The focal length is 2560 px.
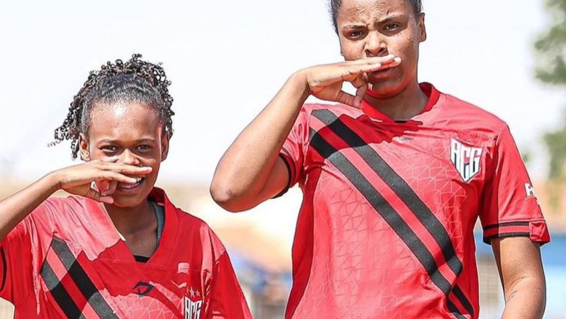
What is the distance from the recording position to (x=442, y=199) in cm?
758

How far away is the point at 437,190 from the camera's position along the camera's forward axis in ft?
24.9

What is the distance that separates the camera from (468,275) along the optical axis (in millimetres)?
7654

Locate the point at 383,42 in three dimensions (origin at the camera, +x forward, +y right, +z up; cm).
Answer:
(766, 30, 35)

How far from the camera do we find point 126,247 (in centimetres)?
857

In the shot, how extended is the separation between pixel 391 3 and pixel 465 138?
46cm

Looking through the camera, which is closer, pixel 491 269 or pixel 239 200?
pixel 239 200

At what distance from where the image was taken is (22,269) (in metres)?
8.29

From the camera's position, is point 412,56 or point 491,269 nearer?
point 412,56

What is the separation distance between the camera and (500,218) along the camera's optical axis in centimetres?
768

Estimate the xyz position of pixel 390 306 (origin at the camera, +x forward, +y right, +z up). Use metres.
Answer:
(7.39, 0.31, -0.42)

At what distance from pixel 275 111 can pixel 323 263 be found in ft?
1.65

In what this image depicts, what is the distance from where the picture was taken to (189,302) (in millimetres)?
8622

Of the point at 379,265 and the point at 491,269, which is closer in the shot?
the point at 379,265

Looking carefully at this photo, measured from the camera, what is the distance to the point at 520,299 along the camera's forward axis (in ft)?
24.7

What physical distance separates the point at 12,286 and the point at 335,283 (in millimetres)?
1244

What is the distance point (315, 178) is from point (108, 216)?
1.09 meters

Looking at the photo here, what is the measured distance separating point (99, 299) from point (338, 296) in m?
1.16

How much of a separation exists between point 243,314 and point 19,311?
879 mm

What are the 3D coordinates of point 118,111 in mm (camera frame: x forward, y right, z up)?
(8617, -556, 160)

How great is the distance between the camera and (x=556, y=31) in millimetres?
51240
